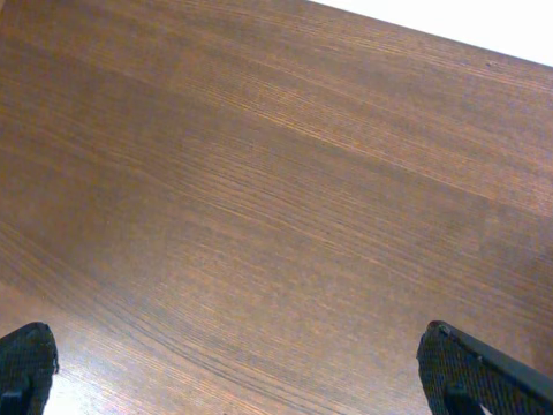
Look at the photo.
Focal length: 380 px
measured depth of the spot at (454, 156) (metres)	0.399
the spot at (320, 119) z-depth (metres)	0.409
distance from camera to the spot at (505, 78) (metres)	0.406
